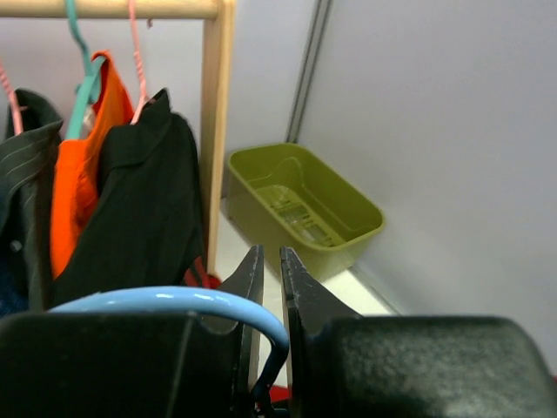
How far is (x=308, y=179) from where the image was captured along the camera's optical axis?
100.2cm

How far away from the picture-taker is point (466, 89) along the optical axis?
60.3cm

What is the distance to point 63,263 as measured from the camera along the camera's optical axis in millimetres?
269

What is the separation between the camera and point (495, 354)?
3.1 centimetres

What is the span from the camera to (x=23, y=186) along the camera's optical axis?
0.285 meters

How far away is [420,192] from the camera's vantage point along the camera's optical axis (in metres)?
0.739

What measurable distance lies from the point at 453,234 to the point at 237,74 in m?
0.585

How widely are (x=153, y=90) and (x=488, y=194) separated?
2.200 feet

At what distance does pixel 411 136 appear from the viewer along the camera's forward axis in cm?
71.8

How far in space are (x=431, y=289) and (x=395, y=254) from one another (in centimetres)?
11.4

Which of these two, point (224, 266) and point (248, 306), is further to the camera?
point (224, 266)

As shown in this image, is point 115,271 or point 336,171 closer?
point 115,271

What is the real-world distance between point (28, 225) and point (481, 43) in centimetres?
68.4

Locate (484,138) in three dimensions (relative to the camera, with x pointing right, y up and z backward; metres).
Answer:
(0.368, 0.132, -0.605)

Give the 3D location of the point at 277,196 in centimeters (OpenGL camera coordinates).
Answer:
(-0.8, 4.8, -102.2)

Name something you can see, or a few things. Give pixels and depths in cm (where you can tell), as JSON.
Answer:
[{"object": "pale blue hanger", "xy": [174, 300]}, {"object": "container", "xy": [261, 158], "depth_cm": 94.9}]

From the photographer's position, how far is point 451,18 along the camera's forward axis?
58.9 cm

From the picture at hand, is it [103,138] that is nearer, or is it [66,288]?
[66,288]
